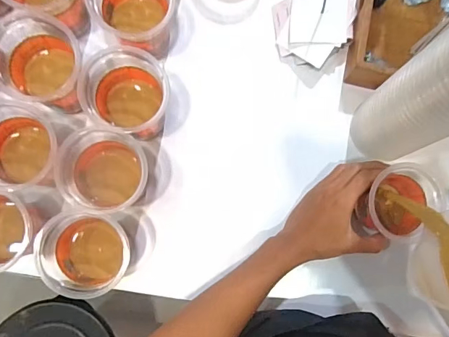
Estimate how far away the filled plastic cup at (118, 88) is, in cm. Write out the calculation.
Edges: (137, 48), (137, 138)
Real size ~ 10.4 cm
Size in the image = 138 - 48 = 90 px
Focal length ~ 420 px
Depth = focal length * real size / size in the image = 420 * 10.4 / 90 = 48.5 cm
